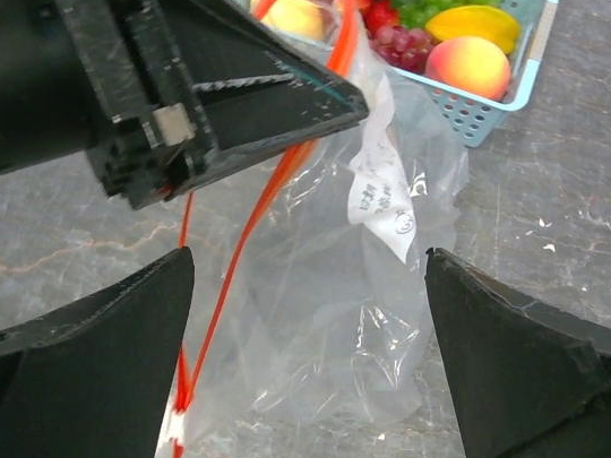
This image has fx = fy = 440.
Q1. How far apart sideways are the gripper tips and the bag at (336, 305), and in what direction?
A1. 23 millimetres right.

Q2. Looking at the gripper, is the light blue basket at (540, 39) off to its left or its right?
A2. Right.

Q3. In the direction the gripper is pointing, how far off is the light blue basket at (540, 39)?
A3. 291 millimetres.

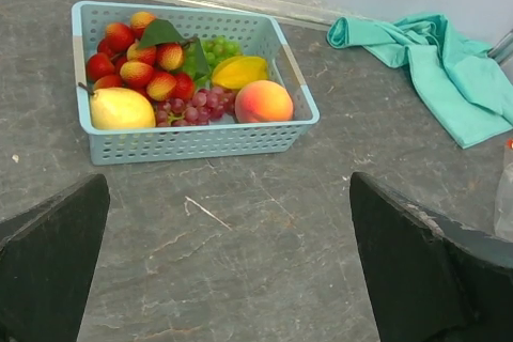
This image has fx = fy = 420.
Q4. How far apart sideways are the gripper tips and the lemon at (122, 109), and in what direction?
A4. 120 millimetres left.

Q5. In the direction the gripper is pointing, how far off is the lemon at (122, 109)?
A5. 234 millimetres.

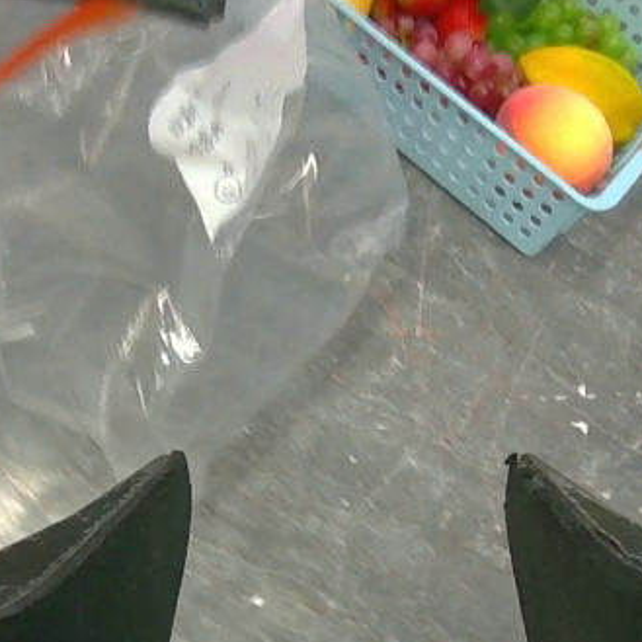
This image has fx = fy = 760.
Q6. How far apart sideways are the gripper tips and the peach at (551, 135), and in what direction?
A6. 124 millimetres right.

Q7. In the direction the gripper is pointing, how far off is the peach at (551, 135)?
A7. 327 millimetres.

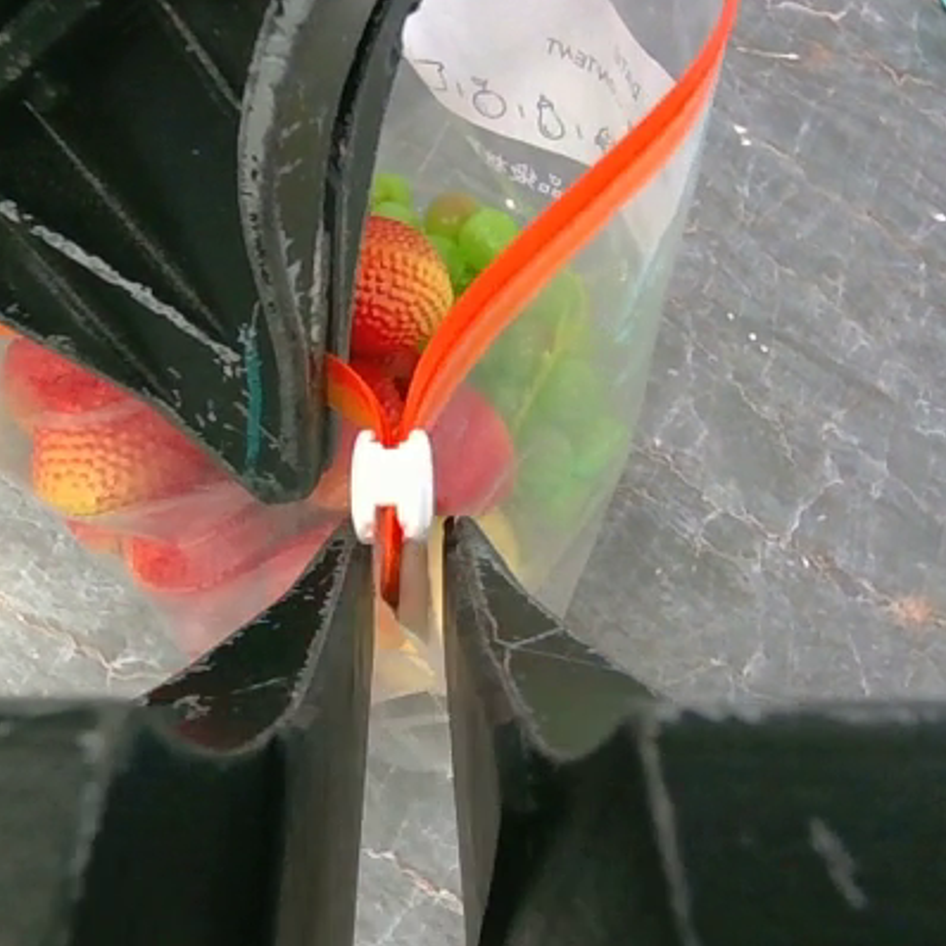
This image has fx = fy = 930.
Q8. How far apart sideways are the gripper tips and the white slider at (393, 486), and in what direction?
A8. 2 millimetres left.

